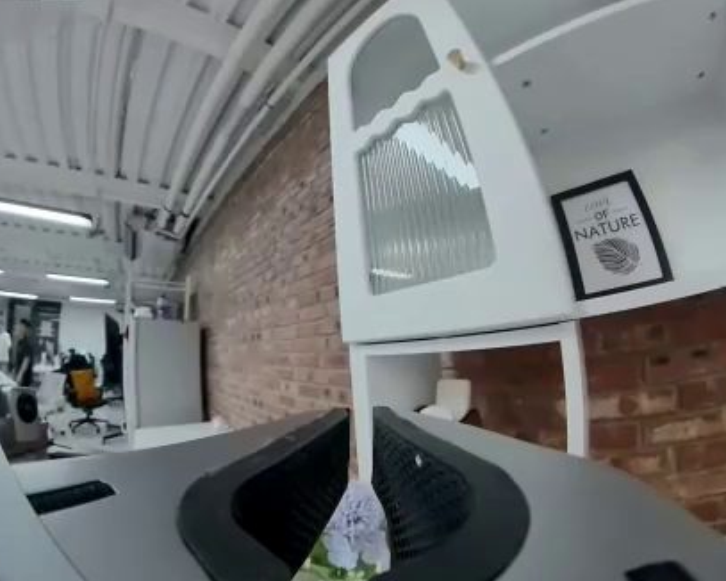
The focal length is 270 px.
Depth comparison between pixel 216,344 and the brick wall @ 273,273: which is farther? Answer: Pixel 216,344.
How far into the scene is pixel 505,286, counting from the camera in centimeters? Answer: Roughly 23.9 centimeters.
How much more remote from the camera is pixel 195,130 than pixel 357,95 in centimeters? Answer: Roughly 84.7 centimeters.
